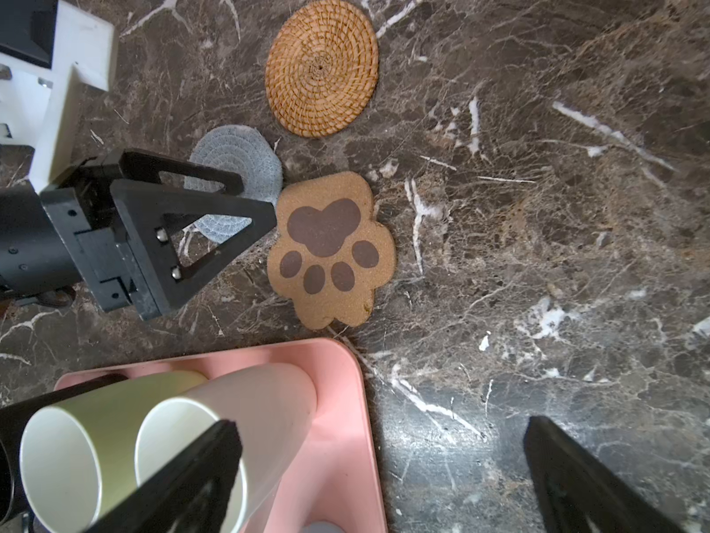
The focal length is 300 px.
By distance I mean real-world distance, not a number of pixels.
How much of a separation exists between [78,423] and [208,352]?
0.314ft

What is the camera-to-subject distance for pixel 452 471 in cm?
22.7

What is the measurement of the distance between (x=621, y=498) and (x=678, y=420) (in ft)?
0.647

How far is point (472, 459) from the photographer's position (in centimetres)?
22.1

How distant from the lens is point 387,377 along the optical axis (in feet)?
0.804

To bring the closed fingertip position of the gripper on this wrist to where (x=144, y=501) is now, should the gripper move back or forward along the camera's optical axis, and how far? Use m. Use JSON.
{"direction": "back", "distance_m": 0.028}

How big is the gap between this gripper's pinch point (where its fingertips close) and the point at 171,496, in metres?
0.056

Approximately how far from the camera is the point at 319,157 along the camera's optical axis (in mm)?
265

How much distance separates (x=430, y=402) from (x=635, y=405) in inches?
5.37

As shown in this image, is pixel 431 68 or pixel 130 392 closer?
pixel 431 68

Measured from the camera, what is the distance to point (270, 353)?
27.8 cm

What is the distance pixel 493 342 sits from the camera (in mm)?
214

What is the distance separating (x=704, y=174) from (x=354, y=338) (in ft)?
0.851

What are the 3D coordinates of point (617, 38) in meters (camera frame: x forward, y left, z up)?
(0.182, -0.175, 0.141)

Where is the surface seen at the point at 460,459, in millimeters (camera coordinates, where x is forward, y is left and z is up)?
(224, -82, -139)

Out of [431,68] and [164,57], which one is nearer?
[431,68]

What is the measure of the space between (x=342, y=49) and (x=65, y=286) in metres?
0.247

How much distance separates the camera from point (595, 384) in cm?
19.1

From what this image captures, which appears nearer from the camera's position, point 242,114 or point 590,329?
point 590,329

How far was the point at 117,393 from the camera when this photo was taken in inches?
9.63

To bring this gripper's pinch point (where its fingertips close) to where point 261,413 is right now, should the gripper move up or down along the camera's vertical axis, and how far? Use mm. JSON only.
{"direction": "down", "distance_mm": 35}

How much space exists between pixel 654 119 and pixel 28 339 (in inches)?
26.36

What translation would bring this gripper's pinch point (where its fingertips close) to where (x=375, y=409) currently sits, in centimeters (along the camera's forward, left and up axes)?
(15.4, -0.9, -6.1)

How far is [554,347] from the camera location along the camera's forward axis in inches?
7.85

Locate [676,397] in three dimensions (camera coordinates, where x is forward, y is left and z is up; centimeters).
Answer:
(17.4, -20.7, -7.9)

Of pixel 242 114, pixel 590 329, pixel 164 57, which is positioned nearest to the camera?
pixel 590 329

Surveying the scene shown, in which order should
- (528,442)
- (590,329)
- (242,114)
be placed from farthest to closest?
(242,114) > (590,329) > (528,442)
